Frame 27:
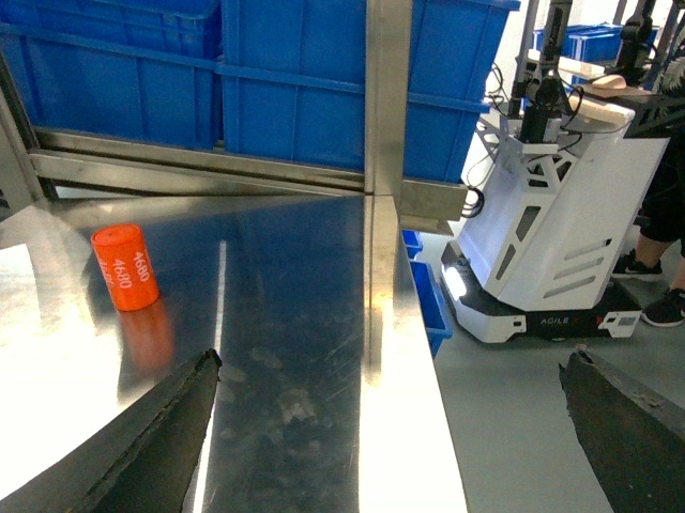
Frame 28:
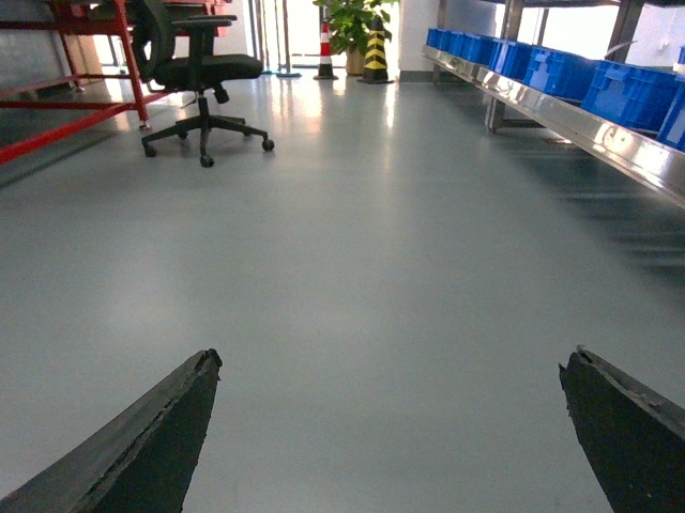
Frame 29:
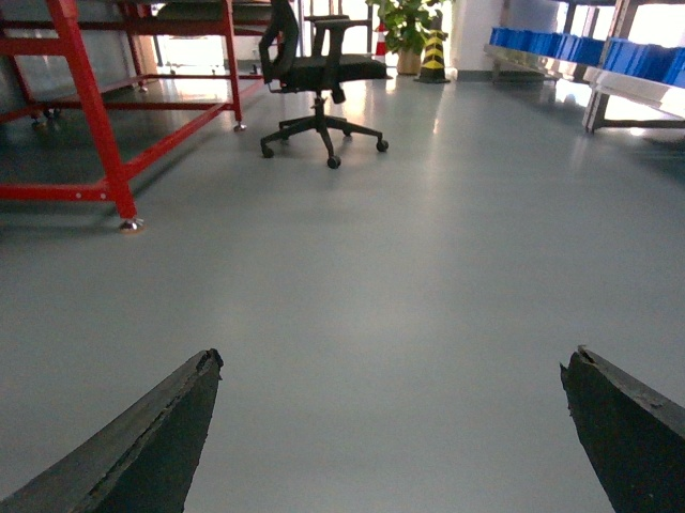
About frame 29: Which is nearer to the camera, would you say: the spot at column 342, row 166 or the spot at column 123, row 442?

The nearer one is the spot at column 123, row 442.

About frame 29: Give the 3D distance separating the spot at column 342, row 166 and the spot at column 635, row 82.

About 1.426 metres apart.

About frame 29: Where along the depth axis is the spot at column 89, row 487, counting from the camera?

The depth is 0.062 metres.

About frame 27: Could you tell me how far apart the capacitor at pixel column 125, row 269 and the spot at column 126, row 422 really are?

I'd say 0.405 metres.

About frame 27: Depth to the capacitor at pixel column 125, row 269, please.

Maybe 0.434 metres.

